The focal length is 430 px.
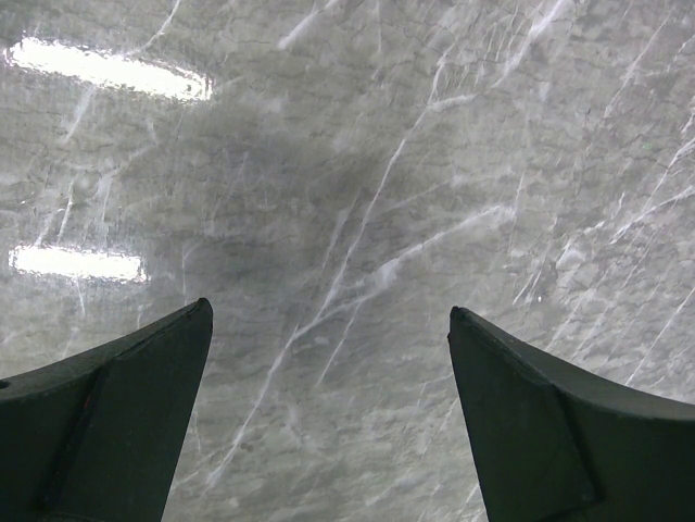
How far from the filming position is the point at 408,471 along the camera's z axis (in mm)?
303

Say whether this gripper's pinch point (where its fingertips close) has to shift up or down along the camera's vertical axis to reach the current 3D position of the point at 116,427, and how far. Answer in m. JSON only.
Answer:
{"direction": "down", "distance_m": 0.017}

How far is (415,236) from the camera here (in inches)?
9.80

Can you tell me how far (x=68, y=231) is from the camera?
0.626ft

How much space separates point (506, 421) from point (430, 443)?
225mm

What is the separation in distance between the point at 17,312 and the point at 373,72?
205 millimetres

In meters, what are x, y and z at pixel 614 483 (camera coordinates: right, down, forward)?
(0.038, 0.031, 0.060)

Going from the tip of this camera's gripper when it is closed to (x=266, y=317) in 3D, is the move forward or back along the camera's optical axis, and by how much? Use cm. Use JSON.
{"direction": "forward", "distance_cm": 8.4}

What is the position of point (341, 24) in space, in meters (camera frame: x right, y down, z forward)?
(-0.002, -0.115, 0.203)

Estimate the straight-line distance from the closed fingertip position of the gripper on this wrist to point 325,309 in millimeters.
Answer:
95

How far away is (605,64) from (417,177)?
141mm

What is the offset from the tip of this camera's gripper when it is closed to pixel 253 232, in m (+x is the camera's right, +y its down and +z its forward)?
(-0.041, -0.034, 0.069)

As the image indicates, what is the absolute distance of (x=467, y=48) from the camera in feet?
0.742

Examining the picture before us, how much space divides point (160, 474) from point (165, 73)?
0.528 feet

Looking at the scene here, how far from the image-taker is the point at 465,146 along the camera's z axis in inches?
9.55

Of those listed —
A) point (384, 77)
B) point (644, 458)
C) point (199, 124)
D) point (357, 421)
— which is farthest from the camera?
point (357, 421)

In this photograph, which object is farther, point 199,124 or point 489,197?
point 489,197

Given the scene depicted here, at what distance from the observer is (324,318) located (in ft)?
0.804

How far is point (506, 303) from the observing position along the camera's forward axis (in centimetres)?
28.6

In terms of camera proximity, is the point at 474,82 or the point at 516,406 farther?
the point at 474,82

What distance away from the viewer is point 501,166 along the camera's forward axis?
254 mm

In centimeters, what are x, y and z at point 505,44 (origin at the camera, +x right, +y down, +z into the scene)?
(8.8, -12.1, 23.3)

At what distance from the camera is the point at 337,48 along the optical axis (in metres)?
0.205

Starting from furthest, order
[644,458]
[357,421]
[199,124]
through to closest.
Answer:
[357,421], [199,124], [644,458]

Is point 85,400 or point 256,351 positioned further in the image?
point 256,351

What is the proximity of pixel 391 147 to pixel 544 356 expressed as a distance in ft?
0.512

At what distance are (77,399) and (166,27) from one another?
6.53 inches
